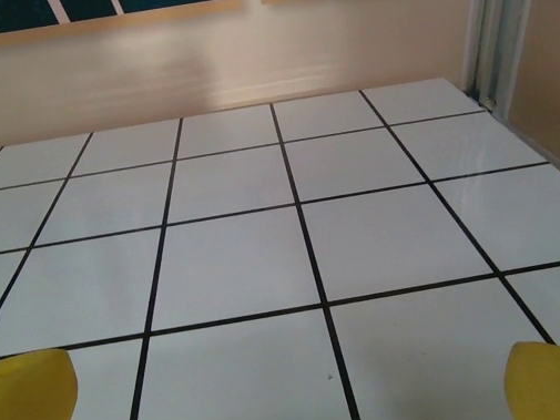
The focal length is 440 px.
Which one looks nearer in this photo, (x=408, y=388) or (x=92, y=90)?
(x=408, y=388)

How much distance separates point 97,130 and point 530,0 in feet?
1.535

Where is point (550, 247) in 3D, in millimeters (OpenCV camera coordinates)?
(161, 22, 260)

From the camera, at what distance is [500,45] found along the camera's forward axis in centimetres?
45.5

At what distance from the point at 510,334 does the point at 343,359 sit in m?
0.084

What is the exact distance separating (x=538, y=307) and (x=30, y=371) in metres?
0.233

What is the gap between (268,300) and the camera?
0.826 feet

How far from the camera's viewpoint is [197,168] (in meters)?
0.385

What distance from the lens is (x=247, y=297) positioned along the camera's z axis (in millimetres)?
255

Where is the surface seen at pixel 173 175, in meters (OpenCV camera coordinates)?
(-0.093, -0.030, 0.382)

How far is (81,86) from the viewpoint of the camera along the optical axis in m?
0.461

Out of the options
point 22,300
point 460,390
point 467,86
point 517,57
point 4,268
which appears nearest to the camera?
point 460,390

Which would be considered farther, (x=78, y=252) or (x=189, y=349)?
(x=78, y=252)

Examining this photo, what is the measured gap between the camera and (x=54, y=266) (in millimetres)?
298

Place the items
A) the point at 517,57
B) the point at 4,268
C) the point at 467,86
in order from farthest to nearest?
the point at 467,86, the point at 517,57, the point at 4,268

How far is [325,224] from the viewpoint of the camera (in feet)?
0.991

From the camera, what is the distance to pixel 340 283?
0.839 ft

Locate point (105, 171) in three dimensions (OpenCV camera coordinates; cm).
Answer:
(-16.1, -3.6, 40.3)

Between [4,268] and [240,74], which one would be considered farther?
[240,74]

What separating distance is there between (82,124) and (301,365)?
0.393 m

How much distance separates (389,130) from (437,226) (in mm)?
145

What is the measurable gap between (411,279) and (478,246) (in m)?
0.052

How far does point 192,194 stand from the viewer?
1.160 feet
